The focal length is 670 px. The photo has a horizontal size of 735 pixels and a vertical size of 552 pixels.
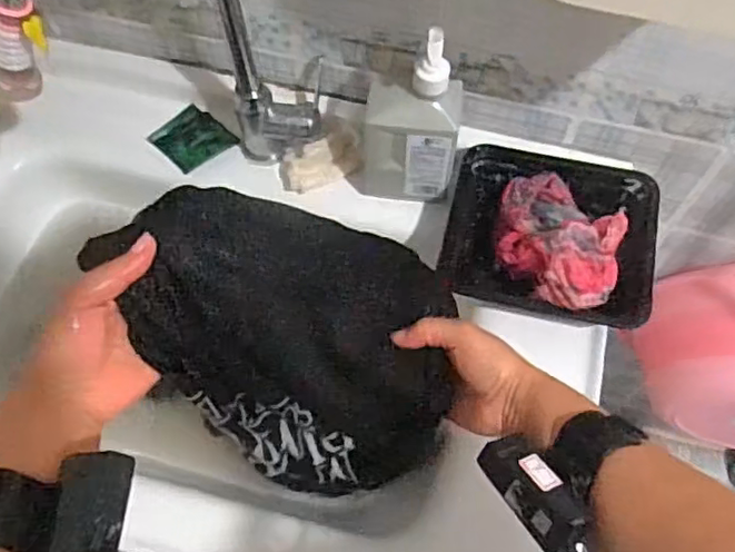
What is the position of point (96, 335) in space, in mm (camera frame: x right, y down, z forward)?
(-156, 34, 383)

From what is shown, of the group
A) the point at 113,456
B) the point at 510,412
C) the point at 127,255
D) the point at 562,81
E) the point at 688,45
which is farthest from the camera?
the point at 562,81

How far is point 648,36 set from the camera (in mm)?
576

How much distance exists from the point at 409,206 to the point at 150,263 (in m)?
0.391

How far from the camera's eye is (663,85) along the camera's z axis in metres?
0.621

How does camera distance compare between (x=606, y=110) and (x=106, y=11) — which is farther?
(x=106, y=11)

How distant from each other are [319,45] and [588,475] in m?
0.492

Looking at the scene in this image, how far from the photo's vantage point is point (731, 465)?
1.335 meters

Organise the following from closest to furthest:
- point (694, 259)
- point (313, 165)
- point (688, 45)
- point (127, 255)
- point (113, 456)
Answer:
point (113, 456) → point (127, 255) → point (688, 45) → point (313, 165) → point (694, 259)

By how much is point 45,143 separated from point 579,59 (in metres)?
0.586

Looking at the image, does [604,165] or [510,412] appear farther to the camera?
[604,165]

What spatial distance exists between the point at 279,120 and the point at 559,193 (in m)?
0.295

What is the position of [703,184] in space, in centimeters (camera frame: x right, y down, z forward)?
(35.8, -9.8, 71.0)

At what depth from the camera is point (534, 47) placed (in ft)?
2.041

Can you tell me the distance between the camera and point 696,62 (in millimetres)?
591

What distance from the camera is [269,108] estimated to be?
27.07 inches

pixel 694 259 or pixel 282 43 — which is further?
pixel 694 259

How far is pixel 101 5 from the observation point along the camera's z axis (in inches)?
28.35

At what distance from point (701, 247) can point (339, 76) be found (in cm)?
48.3

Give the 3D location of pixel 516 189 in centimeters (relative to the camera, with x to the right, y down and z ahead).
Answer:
(14.8, -8.6, 66.4)

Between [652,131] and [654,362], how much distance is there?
1.224 feet

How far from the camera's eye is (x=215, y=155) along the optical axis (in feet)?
2.439

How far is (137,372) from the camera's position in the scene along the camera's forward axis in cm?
41.8
